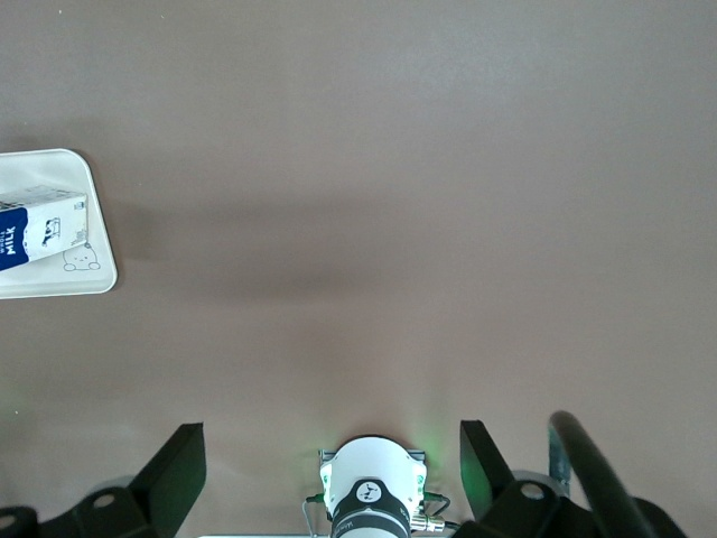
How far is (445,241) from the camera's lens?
640 millimetres

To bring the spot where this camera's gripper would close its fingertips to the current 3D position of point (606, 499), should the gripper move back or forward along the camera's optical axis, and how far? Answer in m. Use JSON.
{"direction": "back", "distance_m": 0.066}

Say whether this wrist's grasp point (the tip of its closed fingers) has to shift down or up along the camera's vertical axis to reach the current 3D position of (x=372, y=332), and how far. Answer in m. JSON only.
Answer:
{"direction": "down", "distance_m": 0.039}

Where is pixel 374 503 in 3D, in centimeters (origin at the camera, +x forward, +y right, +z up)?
(63.3, 2.0, -34.2)

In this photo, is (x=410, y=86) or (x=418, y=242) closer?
(x=410, y=86)

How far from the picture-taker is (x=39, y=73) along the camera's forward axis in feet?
1.935

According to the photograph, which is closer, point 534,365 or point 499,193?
point 499,193

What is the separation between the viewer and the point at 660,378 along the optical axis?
0.697 meters

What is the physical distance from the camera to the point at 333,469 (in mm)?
746

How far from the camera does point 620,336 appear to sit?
0.677m

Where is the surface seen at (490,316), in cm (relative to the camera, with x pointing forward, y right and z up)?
(67.7, 20.1, -7.2)

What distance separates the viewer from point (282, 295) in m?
0.682

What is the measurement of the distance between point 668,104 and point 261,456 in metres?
0.842

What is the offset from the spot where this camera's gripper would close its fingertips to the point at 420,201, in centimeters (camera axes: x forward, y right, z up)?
(45.9, 9.6, 15.9)

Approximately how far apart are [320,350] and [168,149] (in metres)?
0.381

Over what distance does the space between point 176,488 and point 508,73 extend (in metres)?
0.593

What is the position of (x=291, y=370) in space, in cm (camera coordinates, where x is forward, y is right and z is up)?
(72.8, -11.6, -16.7)

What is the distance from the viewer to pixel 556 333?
0.680m

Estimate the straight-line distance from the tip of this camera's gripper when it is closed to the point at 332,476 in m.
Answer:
0.643

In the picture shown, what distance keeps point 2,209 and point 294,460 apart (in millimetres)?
590

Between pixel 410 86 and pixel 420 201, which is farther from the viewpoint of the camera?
pixel 420 201

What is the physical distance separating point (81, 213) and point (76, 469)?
52.3 centimetres

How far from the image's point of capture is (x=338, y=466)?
737mm

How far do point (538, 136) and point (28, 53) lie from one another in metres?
0.699

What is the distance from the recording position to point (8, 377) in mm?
764
